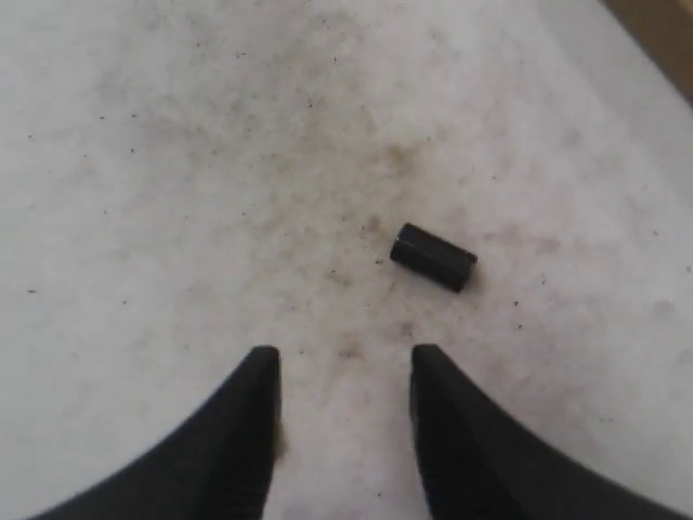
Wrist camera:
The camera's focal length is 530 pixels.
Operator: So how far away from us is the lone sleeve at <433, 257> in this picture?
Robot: 21.1 centimetres
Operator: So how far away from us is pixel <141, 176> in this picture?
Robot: 24.4 centimetres
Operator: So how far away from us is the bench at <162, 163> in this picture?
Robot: 24.5 centimetres
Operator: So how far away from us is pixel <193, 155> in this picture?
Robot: 24.4 centimetres
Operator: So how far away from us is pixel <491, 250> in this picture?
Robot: 22.3 centimetres
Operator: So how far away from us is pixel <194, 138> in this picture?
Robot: 24.6 centimetres
